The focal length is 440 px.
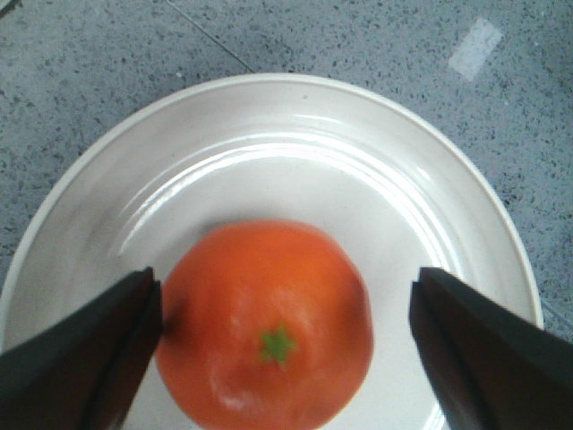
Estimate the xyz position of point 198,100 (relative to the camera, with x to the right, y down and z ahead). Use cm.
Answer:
(-3.3, -3.5, 16.5)

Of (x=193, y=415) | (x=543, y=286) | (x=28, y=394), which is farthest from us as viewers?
(x=543, y=286)

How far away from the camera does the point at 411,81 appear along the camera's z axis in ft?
0.72

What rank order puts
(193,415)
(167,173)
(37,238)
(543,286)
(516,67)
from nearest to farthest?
(193,415) < (37,238) < (167,173) < (543,286) < (516,67)

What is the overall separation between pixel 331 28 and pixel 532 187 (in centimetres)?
12.8

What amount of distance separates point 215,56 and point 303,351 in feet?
0.45

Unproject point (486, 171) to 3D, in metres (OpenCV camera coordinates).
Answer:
(0.099, -0.012, 0.219)

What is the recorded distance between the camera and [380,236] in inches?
7.82

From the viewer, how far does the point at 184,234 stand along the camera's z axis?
7.02 inches

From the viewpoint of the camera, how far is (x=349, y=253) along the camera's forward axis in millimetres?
194

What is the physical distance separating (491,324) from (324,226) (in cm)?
11.6

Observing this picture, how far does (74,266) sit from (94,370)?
96 millimetres

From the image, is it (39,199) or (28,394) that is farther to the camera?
(39,199)

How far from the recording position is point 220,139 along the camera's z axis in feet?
0.62

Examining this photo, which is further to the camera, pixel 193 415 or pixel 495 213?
pixel 495 213

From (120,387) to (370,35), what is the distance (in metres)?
0.19

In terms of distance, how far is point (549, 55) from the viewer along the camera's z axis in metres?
0.24

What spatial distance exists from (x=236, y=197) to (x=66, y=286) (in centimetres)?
7.2

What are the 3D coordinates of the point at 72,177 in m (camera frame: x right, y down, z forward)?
(-0.072, -0.006, 0.147)

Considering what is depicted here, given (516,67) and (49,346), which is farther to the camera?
(516,67)

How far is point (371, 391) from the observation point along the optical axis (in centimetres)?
18.3

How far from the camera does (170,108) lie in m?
0.16

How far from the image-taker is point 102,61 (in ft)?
0.61
